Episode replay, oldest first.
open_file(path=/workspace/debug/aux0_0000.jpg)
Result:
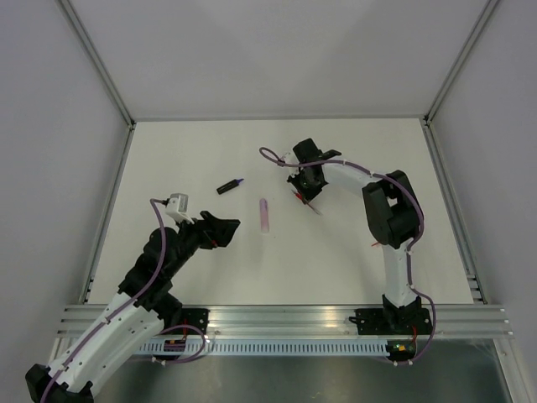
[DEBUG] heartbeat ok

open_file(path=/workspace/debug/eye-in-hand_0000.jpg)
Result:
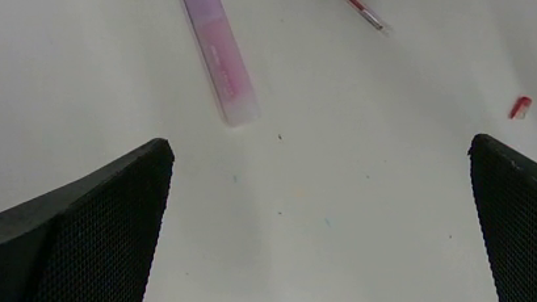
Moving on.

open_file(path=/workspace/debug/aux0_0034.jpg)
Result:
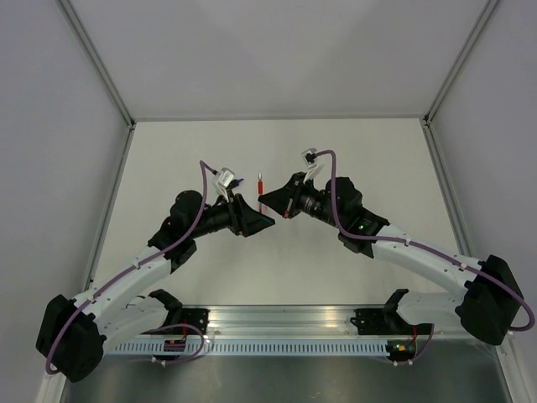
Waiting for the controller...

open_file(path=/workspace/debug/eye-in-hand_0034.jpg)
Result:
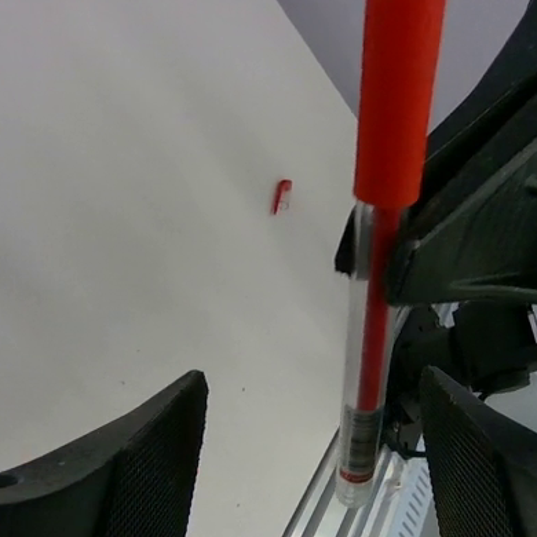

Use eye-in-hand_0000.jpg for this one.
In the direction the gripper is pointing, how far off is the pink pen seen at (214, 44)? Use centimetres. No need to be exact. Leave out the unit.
16
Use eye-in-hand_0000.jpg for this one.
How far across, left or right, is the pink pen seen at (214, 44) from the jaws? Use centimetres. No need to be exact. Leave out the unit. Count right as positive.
-7
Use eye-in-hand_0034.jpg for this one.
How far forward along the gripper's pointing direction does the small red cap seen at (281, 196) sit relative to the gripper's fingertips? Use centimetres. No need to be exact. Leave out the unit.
34
